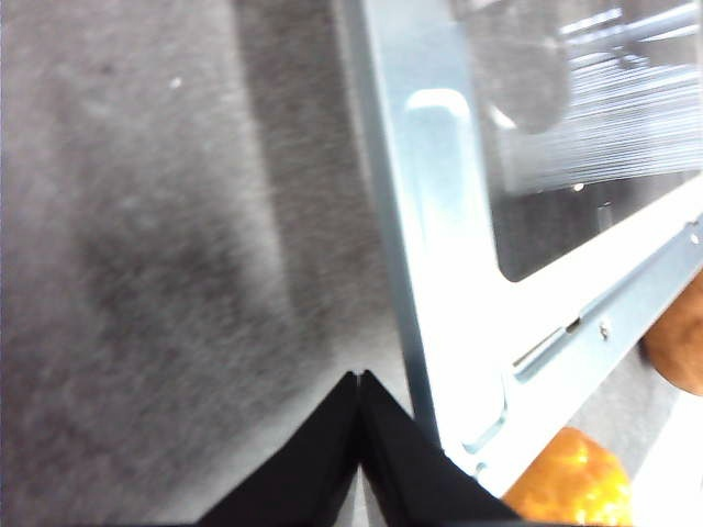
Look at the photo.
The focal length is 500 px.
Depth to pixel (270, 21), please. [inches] 5.1 in
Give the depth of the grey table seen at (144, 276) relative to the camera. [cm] 10.5 cm
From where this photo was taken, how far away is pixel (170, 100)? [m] 0.110 m
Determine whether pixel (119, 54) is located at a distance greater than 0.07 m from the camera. Yes
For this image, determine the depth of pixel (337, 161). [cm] 14.4 cm
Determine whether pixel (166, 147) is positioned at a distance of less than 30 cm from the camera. Yes
